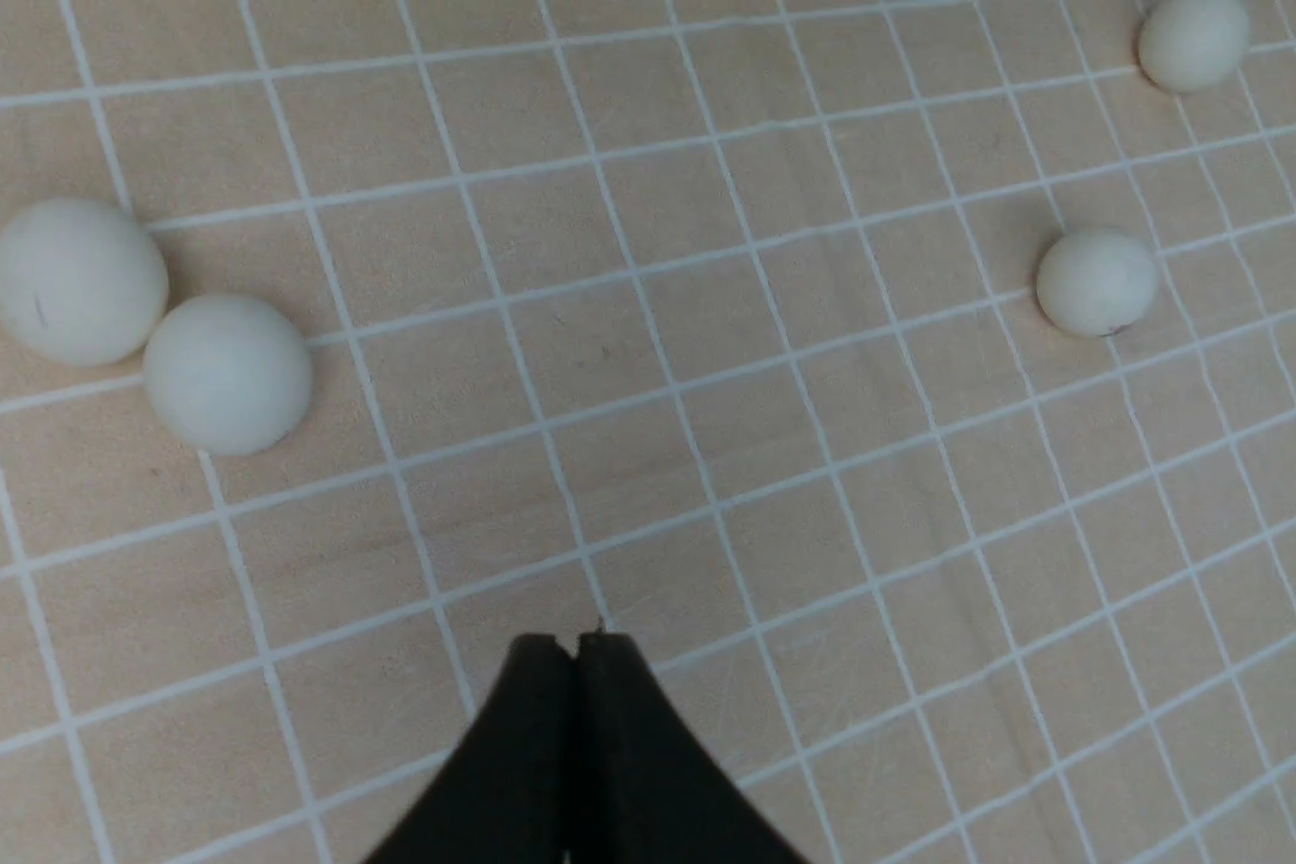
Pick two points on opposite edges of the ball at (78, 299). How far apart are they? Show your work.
Physical size ≈ 3.8 cm
Opposite edges: (78, 199), (78, 365)
Size in pixels = 365 - 199 = 166 px
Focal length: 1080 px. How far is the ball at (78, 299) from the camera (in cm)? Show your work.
Depth = focal length * physical size / size in pixels = 1080 * 3.8 / 166 = 24.7 cm
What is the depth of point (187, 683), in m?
0.269
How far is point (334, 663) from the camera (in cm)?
28.3
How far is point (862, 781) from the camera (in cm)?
33.6
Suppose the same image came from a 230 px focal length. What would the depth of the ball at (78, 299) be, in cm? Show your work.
Depth = focal length * physical size / size in pixels = 230 * 3.8 / 166 = 5.3 cm
